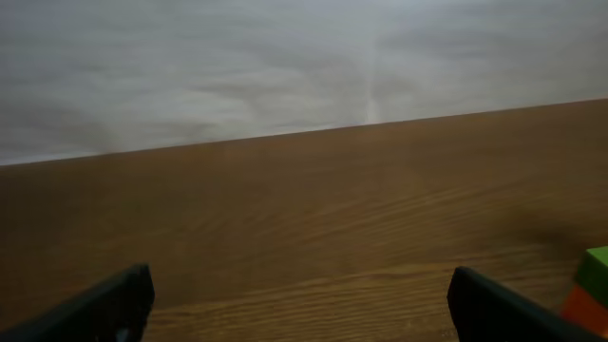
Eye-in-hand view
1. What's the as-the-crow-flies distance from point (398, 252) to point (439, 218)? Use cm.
8.5 cm
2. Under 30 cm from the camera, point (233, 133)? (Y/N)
N
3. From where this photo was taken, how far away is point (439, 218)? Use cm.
38.4 cm
